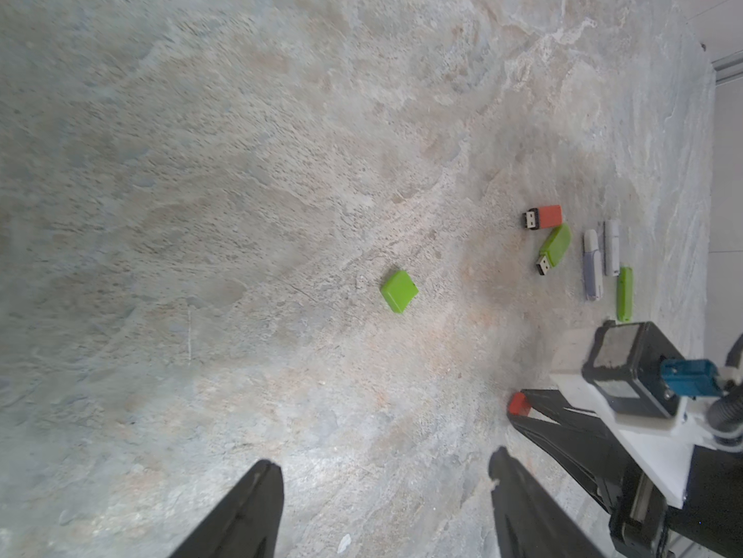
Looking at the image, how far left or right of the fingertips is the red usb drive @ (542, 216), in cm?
12.7 to the right
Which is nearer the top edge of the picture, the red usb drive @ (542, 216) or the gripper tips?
the red usb drive @ (542, 216)
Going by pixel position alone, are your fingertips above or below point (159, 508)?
above
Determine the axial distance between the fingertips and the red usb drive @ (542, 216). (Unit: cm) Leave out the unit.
21.2
